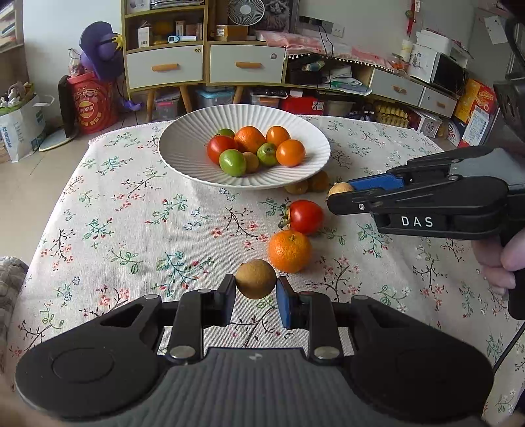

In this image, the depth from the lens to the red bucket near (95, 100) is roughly 0.916 m.
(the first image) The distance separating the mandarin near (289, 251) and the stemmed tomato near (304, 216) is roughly 0.042 m.
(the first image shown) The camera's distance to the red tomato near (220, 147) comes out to 0.268 m.
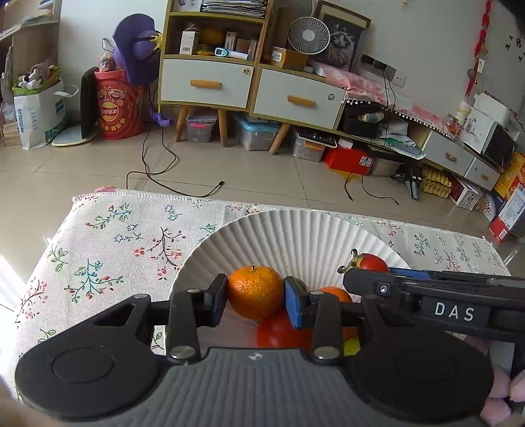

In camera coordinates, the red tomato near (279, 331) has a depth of 0.136 m.
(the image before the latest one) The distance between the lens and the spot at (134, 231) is 0.224 m.
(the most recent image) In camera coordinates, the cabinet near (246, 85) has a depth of 0.842 m.
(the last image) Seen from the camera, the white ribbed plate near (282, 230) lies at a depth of 0.207 m.
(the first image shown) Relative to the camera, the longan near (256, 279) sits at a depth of 0.142 m.
